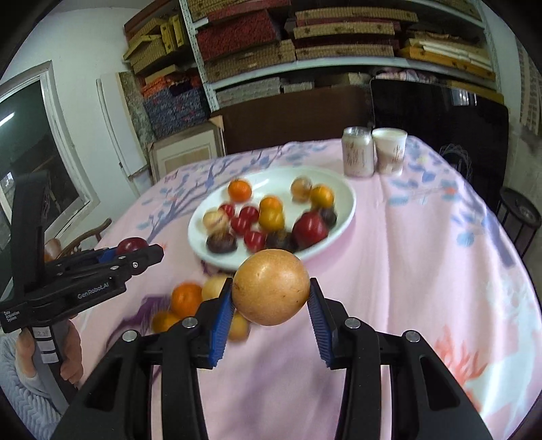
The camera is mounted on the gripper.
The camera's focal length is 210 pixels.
What's the depth of the can at (357, 156) in this frame?
A: 35.2 centimeters
B: 24.5 centimeters
C: 50.4 centimeters
A: 35.2 centimeters
Taking depth into account, what's the distance between the pink deer-print tablecloth at (423, 257) and the point at (228, 177)?
A: 28.2 centimeters
B: 121.1 centimeters
C: 74.5 centimeters
D: 45.8 centimeters
D: 45.8 centimeters
Tell me by how much the point at (299, 150) is farther from the camera than the round tan fruit at (271, 296).
A: 92.5 centimeters
B: 193.0 centimeters
C: 44.4 centimeters
C: 44.4 centimeters
I'm trying to figure out if the paper cup at (390, 152) or the pink deer-print tablecloth at (423, 257) is closer to the camera. Which?
A: the paper cup
B: the pink deer-print tablecloth
B: the pink deer-print tablecloth
What's farther from the viewpoint: the point at (351, 232) or the point at (191, 135)?
A: the point at (351, 232)
B: the point at (191, 135)
B: the point at (191, 135)
I'd like the distance from the camera to the point at (226, 366).
A: 17.0 centimeters
B: 9.0 centimeters
A: 17.0 centimeters
Which is farther away in this picture, the point at (143, 134) or the point at (228, 177)?
A: the point at (143, 134)
B: the point at (228, 177)
A: the point at (143, 134)
I'm wondering how far the point at (191, 135) is from the paper cup at (390, 152).
A: 68.4 centimeters
B: 38.5 centimeters
C: 215.8 centimeters
D: 121.5 centimeters
D: 121.5 centimeters
